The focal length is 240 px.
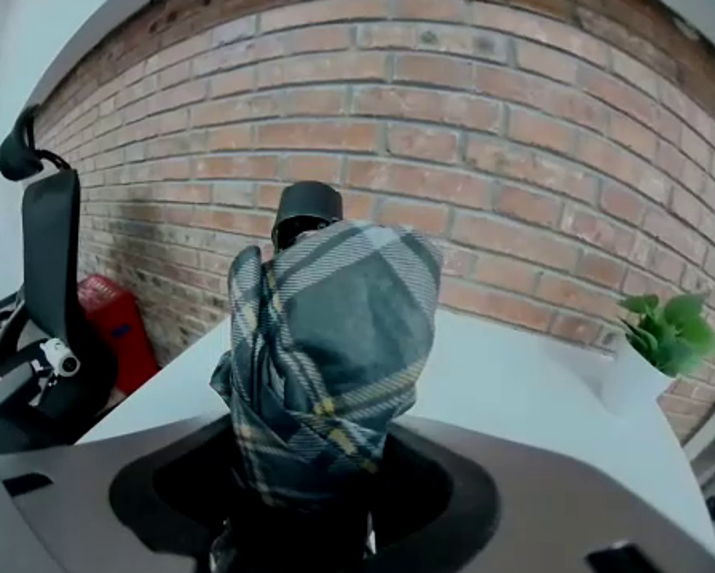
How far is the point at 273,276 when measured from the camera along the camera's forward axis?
0.078 meters

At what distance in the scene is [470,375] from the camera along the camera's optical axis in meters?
0.327

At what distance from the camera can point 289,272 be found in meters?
0.076

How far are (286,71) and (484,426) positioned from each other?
62.5cm

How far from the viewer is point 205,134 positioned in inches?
16.38

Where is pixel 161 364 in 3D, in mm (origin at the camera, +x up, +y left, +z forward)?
(-372, 886, 846)

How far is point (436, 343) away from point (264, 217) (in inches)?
16.12

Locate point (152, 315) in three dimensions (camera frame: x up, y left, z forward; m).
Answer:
(-0.113, 0.783, 0.712)

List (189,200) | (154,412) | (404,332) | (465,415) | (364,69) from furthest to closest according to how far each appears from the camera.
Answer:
(189,200)
(364,69)
(465,415)
(154,412)
(404,332)

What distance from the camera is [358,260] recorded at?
2.93 inches

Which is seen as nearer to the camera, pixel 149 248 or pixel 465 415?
pixel 465 415

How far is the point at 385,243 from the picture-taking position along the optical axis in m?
0.077

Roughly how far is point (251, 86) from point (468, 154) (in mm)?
418

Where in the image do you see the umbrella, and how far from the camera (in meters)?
[329,358], 0.067 meters

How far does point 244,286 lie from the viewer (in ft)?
0.246

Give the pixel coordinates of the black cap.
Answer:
[307,209]

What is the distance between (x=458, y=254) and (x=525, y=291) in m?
0.149

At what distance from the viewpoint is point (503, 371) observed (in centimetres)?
34.4

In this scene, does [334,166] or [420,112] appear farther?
[334,166]
